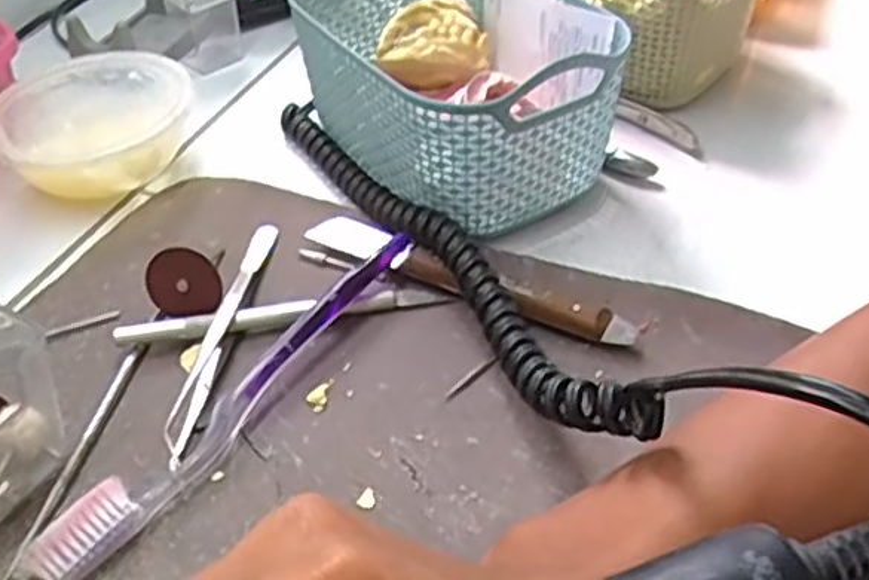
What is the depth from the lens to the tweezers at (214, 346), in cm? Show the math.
Edge pixels: (272, 224), (168, 462)
Physical size parallel to the image plane ≈ 10.6 cm
Size in pixels = √((272 - 168)² + (462 - 224)²) = 260 px
Focal length ≈ 890 px
Distance from the camera = focal length × physical size / size in pixels = 890 × 10.6 / 260 = 36.3 cm
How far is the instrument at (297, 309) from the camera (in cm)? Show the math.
Edge pixels: (114, 342), (445, 296)
Physical size parallel to the image plane ≈ 13.9 cm
Size in pixels = √((445 - 114)² + (342 - 296)²) = 334 px
Distance from the camera = focal length × physical size / size in pixels = 890 × 13.9 / 334 = 37.0 cm
